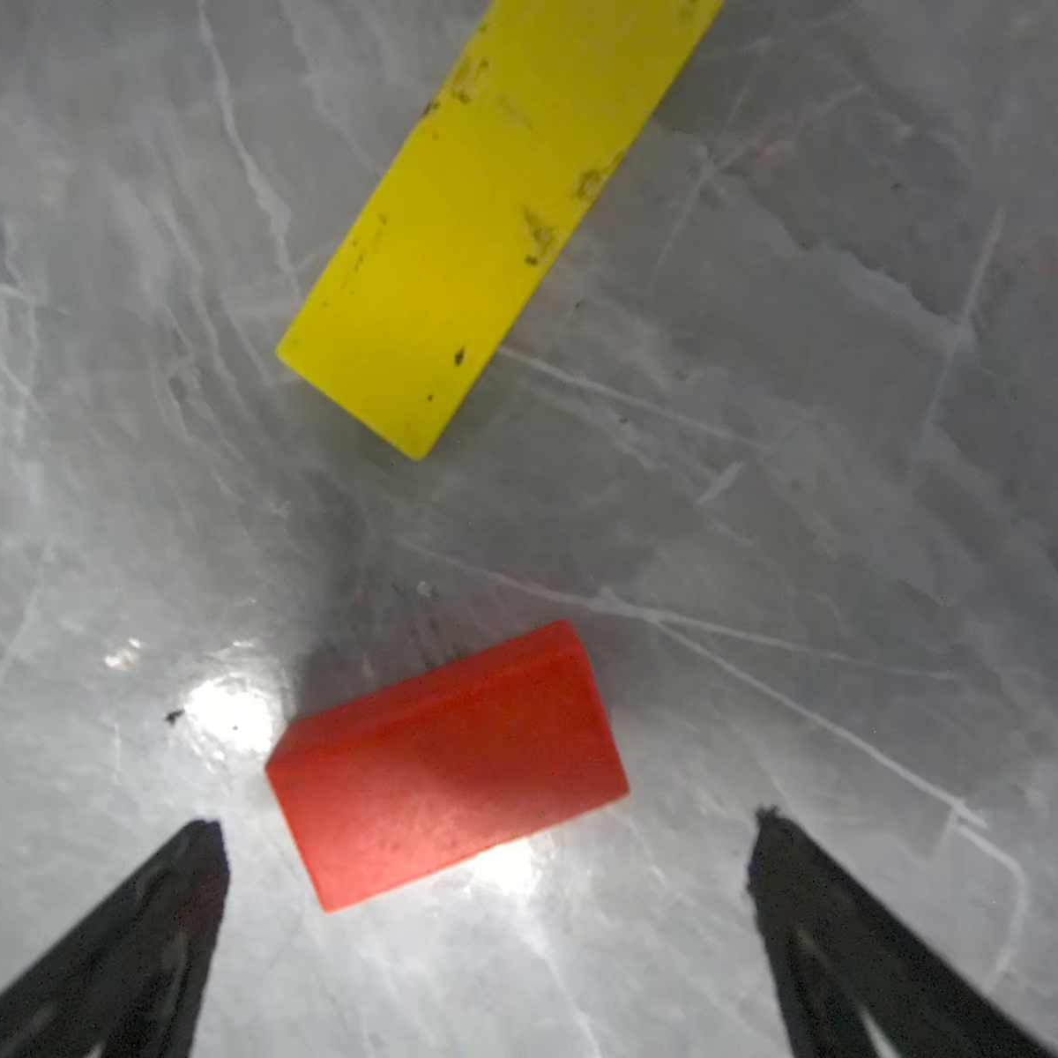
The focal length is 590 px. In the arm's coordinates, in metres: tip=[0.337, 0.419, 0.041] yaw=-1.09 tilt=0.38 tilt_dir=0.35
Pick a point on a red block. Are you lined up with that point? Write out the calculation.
Red block: at (447, 774)
Going straight down, the gripper lands at: (464, 820)
Error right in the picture ≈ -0.003 m
Error up in the picture ≈ 0.008 m
Picture right, in the arm's axes = (cos(yaw), sin(yaw)) = (cos(-1.09), sin(-1.09)) = (0.462, -0.887)
Picture up, in the arm's axes = (-sin(yaw), cos(yaw)) = (0.887, 0.462)
Move = error right × picture right + error up × picture up = -0.003 × (0.462, -0.887) + 0.008 × (0.887, 0.462) = (0.006, 0.006) m
New position = tip + move = (0.337, 0.419) + (0.006, 0.006) = (0.343, 0.425) m
Length of the move = √(0.006² + 0.006²) = 0.008 m
Lined up (within 0.02 m)? 0.008 < 0.02, so yes
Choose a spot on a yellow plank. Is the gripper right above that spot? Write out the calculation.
Yellow plank: at (499, 210)
Going straight down, the gripper lands at: (464, 820)
Error right in the picture ≈ 0.004 m
Error up in the picture ≈ 0.096 m
Picture right, in the arm's axes = (cos(yaw), sin(yaw)) = (cos(-1.09), sin(-1.09)) = (0.462, -0.887)
Picture up, in the arm's axes = (-sin(yaw), cos(yaw)) = (0.887, 0.462)
Move = error right × picture right + error up × picture up = 0.004 × (0.462, -0.887) + 0.096 × (0.887, 0.462) = (0.087, 0.041) m
New position = tip + move = (0.337, 0.419) + (0.087, 0.041) = (0.424, 0.460) m
Length of the move = √(0.087² + 0.041²) = 0.096 m
Lined up (within 0.02 m)? 0.096 ≥ 0.02, so no
